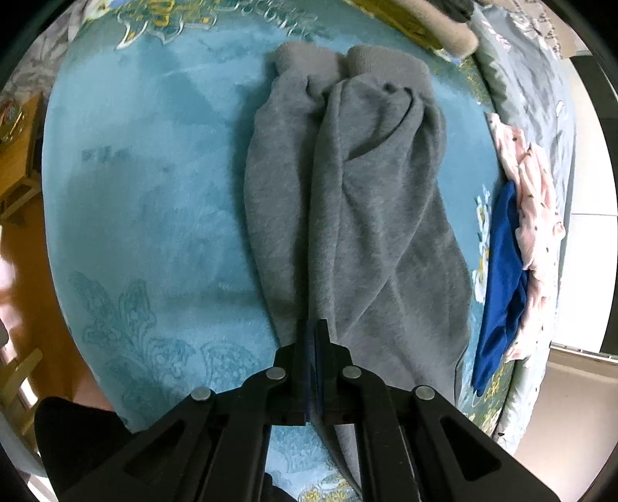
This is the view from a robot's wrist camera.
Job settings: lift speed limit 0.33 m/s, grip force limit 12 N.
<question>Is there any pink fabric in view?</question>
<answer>Yes, there is.</answer>
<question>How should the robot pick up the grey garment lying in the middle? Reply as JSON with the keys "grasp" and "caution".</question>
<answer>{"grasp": "pinch a raised fold of the fabric and lift slowly", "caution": "avoid catching the cloth underneath"}</answer>
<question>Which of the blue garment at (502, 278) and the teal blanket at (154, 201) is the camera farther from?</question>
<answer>The blue garment</answer>
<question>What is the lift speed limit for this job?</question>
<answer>0.33 m/s</answer>
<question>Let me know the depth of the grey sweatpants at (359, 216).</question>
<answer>15.0 cm</answer>
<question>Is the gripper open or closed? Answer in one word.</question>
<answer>Closed</answer>
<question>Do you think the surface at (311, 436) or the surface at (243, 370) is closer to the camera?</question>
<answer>The surface at (243, 370)</answer>
